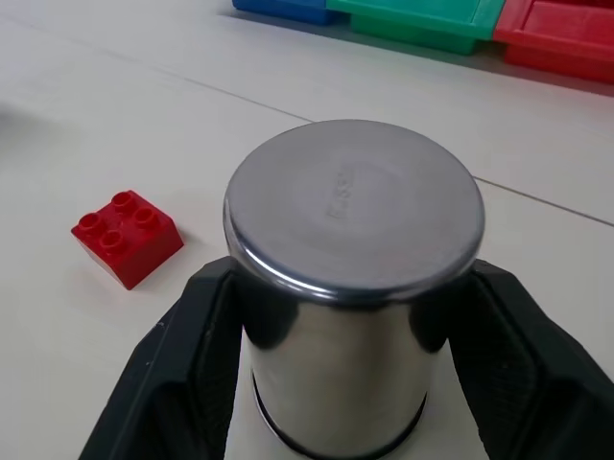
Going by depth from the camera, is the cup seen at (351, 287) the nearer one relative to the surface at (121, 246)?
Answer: yes
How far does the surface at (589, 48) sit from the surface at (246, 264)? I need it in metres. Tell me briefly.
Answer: They're about 0.307 metres apart.
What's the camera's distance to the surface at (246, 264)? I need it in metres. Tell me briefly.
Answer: Depth: 0.069 metres.
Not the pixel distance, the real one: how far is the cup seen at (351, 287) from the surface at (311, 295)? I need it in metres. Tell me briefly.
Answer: About 0.007 metres, straight-line.
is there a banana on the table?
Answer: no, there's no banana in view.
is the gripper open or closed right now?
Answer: it's partly open, with its black fingers apart on either side of the shiny metal object.
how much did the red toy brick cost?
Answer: can't tell from the photo
